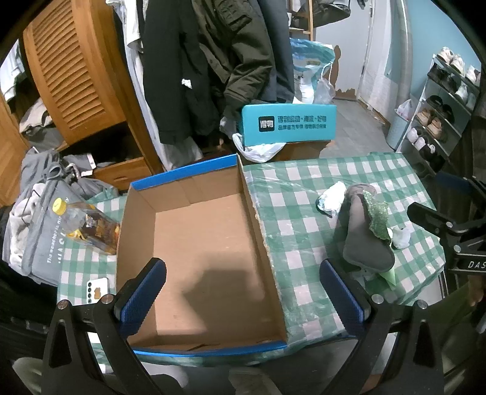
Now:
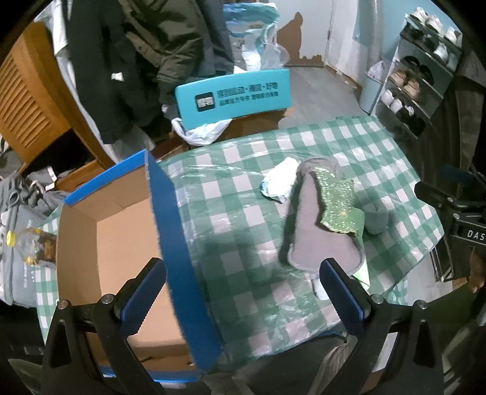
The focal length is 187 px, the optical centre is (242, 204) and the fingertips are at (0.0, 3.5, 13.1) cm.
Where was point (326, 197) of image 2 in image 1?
[371, 212]
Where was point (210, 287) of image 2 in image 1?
[278, 277]
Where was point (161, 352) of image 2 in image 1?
[216, 339]
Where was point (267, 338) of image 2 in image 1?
[318, 324]
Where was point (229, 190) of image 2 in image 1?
[292, 202]
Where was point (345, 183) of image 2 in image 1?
[382, 205]
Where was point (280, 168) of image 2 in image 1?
[333, 189]
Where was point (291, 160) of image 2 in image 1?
[341, 184]
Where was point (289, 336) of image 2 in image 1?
[336, 324]
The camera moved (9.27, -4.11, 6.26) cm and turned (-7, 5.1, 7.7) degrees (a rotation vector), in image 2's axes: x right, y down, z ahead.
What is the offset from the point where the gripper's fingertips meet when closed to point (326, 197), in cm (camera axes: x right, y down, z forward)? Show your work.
In image 1: (371, 212)
Lens distortion: too large to triangulate
Depth ≈ 22.9 cm
Right of the camera ≈ 11.1 cm
Down from the camera ≈ -1.0 cm
Offset = (right, down, depth) - fingertips = (11.1, -1.0, 22.9) - (0.0, 3.5, 13.1) = (11.1, -4.5, 9.8) cm
Is that point where the fingertips would close? no
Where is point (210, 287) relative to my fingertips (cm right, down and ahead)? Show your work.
In image 1: (278, 277)
Lens distortion: too large to triangulate
Depth ≈ 26.0 cm
Right of the camera ≈ -4.7 cm
Down from the camera ≈ 12.5 cm
Offset = (right, down, depth) - fingertips = (-4.7, 12.5, 26.0) - (0.0, 3.5, 13.1) = (-4.7, 9.0, 12.9) cm
Is that point where the fingertips would close? no
